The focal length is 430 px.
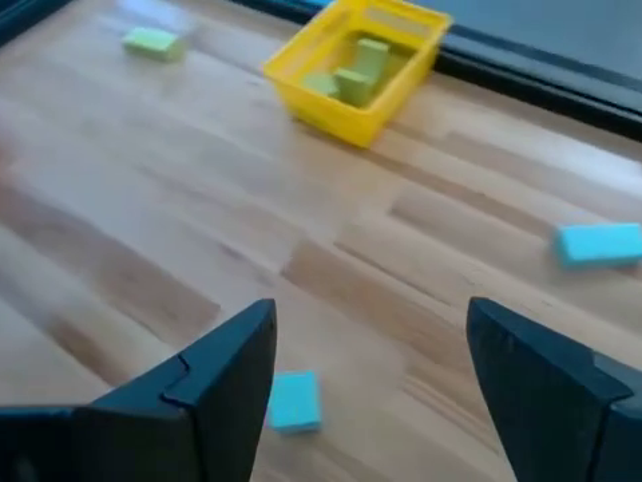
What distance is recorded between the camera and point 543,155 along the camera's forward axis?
1.273 ft

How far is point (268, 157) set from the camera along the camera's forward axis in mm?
412

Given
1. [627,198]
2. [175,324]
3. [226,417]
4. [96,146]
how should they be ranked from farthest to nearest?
[96,146], [627,198], [175,324], [226,417]

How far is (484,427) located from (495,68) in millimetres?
337

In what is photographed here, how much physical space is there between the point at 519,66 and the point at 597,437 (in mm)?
450

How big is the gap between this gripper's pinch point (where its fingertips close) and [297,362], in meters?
0.214

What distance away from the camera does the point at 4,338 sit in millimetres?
339

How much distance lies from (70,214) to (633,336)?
46.5 centimetres

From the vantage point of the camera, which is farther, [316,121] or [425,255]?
[316,121]

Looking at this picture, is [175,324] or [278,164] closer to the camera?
[175,324]

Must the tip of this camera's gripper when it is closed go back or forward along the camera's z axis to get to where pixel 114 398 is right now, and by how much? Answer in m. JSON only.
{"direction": "back", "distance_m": 0.047}

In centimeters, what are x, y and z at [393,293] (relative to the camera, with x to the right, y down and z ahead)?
(5.6, 4.0, 33.1)

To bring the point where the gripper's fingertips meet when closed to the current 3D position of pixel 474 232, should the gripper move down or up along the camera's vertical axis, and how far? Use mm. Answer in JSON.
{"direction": "up", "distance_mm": 26}

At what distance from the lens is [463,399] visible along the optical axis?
0.943 ft

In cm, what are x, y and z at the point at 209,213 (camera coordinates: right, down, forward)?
(-9.7, -2.4, 38.4)

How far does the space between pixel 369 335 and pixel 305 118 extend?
225mm

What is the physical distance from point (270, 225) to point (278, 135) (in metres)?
0.104

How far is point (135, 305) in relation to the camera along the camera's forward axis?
0.343 m

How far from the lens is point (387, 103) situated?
388 millimetres

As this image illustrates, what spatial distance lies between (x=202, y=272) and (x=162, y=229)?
60 mm

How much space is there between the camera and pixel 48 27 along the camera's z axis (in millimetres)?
555

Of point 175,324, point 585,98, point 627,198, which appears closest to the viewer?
point 175,324

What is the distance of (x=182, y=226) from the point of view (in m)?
0.379

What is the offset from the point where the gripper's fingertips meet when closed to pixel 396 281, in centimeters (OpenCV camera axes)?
(4.4, 1.3, 22.7)

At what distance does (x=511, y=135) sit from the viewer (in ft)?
1.320

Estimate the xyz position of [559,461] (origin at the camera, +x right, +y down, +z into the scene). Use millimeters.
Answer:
(39, 36, 69)

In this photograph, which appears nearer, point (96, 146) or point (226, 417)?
point (226, 417)
